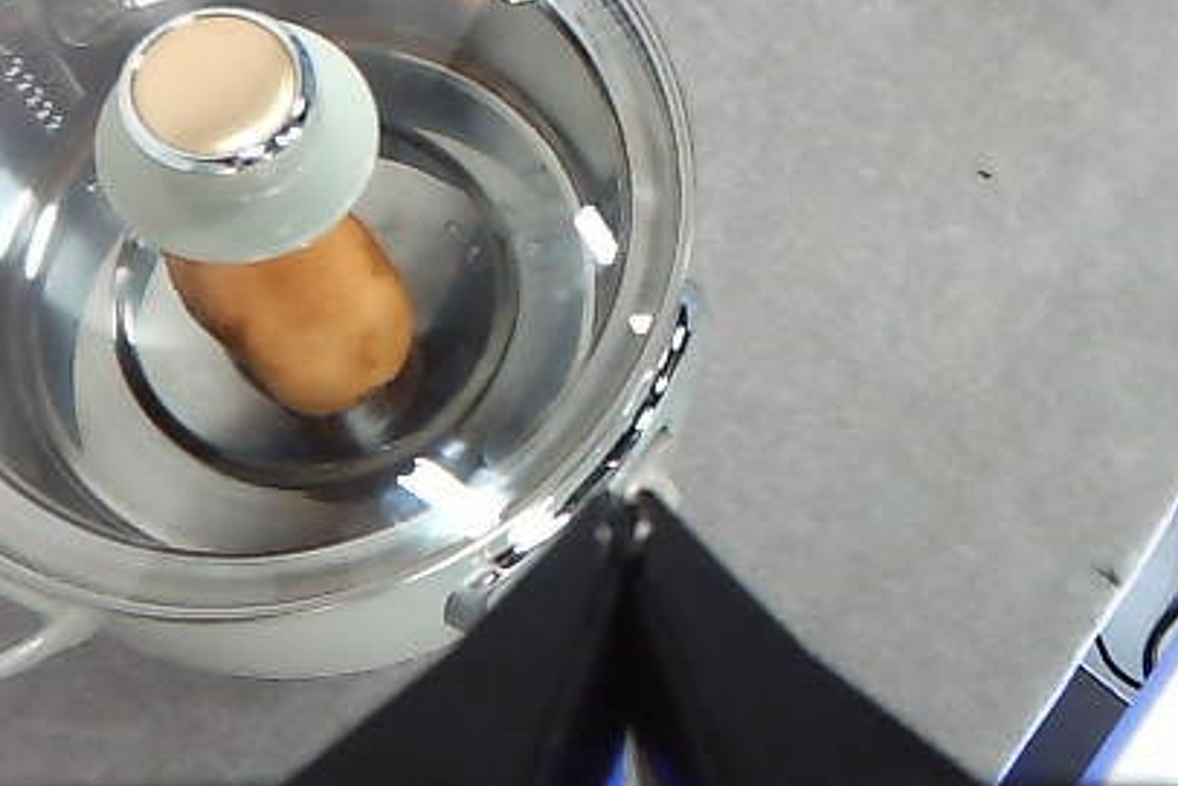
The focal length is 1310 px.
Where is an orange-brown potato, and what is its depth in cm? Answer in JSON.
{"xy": [317, 323], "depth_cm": 39.8}
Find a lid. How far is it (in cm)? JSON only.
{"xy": [13, 355], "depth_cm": 40.1}
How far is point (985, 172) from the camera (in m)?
0.542
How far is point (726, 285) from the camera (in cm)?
51.6
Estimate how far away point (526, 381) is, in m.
0.450
